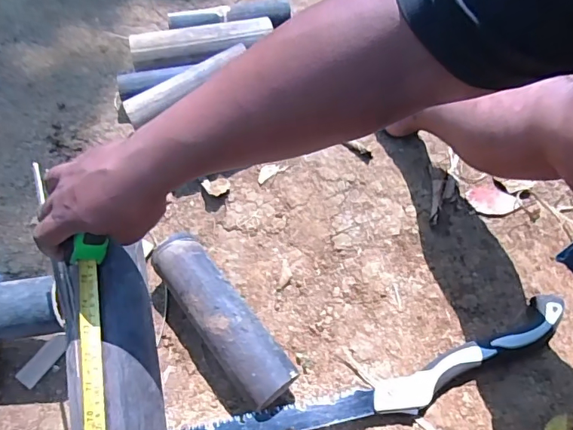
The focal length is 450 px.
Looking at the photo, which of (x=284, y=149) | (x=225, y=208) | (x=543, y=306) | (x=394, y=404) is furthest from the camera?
(x=225, y=208)

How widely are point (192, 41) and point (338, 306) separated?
0.616m

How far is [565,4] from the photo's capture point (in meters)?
0.233

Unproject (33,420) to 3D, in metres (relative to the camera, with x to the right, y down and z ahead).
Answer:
(-0.342, 0.279, 0.584)

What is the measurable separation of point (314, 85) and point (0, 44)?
1097 mm

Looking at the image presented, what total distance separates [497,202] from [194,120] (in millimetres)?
655

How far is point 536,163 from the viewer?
1.942 feet

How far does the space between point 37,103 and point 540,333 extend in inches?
40.52

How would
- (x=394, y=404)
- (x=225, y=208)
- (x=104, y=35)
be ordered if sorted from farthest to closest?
1. (x=104, y=35)
2. (x=225, y=208)
3. (x=394, y=404)

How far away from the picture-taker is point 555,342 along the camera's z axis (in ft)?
2.198

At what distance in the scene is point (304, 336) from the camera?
2.186ft

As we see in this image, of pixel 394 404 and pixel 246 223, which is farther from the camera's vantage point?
pixel 246 223

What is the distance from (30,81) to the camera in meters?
0.994

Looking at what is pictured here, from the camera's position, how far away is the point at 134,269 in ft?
1.520

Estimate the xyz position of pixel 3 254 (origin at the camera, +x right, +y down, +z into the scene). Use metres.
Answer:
(-0.466, 0.067, 0.721)

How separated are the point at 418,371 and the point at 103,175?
1.576 ft

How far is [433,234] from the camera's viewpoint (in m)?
0.769

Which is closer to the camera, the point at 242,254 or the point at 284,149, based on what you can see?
the point at 284,149

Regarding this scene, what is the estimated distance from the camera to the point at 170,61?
3.078 feet

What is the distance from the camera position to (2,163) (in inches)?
33.69

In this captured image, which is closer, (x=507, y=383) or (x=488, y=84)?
(x=488, y=84)

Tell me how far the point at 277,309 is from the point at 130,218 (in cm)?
37.2

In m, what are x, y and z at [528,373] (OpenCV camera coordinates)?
(0.341, 0.225, 0.638)
